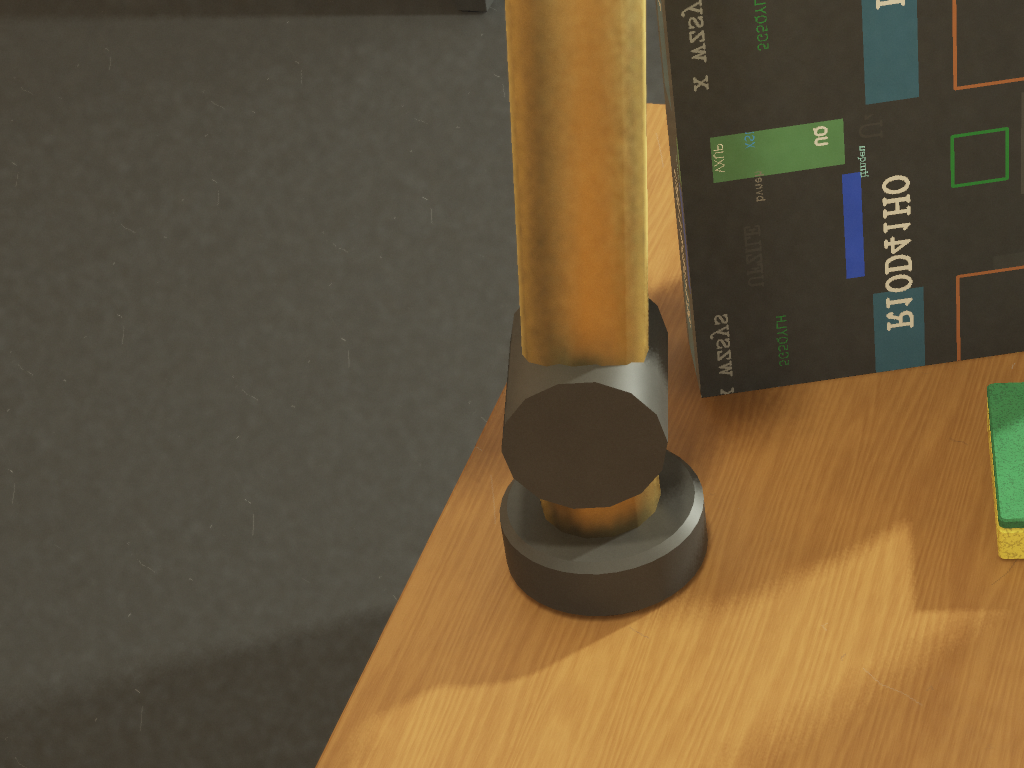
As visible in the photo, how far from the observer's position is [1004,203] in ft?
4.140

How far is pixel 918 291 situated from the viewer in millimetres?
1291

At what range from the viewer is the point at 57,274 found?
2.647m

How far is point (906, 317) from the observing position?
1301mm

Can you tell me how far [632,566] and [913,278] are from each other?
22.9cm

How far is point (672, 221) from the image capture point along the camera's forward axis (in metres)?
1.453

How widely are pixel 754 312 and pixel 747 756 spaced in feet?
0.868

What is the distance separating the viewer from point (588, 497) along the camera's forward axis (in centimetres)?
116.3

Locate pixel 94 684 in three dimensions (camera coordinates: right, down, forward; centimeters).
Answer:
(-35.7, 25.7, 215.2)

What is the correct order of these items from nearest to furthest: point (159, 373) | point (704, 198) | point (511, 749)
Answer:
point (511, 749) → point (704, 198) → point (159, 373)

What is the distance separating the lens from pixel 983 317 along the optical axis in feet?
4.281

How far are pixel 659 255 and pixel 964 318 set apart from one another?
0.653 ft

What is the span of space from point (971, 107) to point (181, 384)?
1367 mm

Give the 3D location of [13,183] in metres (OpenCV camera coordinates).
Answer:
(-0.554, -0.223, 2.798)

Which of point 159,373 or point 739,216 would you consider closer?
point 739,216

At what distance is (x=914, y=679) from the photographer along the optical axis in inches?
45.12

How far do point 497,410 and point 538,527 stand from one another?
0.143m

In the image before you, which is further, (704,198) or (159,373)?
(159,373)

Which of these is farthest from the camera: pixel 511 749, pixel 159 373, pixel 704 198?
pixel 159 373

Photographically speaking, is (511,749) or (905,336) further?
(905,336)

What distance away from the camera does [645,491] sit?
1.191m

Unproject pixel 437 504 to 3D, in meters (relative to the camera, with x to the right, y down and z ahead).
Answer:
(-0.068, 0.109, 2.283)

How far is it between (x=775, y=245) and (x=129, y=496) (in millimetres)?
1197
